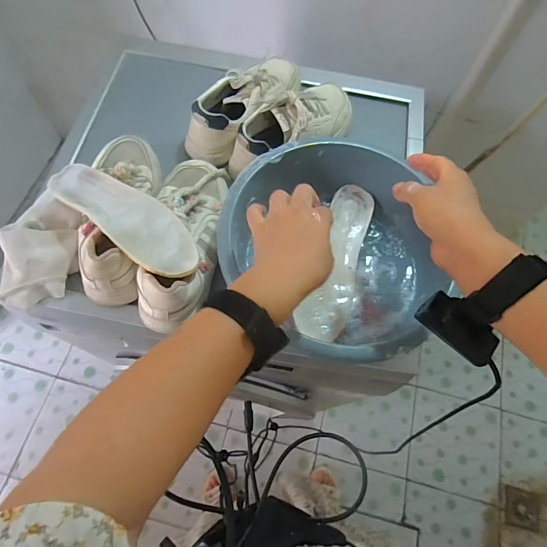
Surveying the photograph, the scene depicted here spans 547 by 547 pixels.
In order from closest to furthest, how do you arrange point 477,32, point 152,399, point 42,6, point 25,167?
point 152,399
point 477,32
point 42,6
point 25,167

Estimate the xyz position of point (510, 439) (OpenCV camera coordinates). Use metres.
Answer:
(0.850, 0.595, 1.350)

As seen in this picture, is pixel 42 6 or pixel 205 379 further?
pixel 42 6

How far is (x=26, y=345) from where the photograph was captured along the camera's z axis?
130.2 cm

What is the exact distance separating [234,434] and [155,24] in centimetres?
123.5

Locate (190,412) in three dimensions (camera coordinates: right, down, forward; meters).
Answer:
(-0.055, 0.090, 0.246)

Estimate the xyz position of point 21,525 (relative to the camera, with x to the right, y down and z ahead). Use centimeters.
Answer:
(-11.8, 11.8, 17.6)

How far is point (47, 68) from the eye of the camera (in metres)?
1.343

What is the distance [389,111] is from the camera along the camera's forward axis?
0.715 meters

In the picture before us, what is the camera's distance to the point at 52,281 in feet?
1.679

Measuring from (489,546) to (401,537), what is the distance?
290 mm

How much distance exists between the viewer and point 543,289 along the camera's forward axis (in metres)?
0.271

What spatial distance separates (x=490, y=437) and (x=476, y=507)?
0.756 ft

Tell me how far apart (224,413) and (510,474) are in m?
0.997

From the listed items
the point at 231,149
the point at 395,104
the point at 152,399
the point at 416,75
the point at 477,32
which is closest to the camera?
the point at 152,399

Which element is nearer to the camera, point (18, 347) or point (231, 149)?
point (231, 149)

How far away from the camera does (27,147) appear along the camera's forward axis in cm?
150.1

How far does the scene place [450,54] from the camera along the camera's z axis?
890mm

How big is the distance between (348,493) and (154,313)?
1055mm

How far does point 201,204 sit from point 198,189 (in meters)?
0.025

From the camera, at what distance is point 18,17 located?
1207mm

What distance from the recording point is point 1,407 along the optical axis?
4.053 ft

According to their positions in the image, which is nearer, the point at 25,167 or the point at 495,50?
the point at 495,50
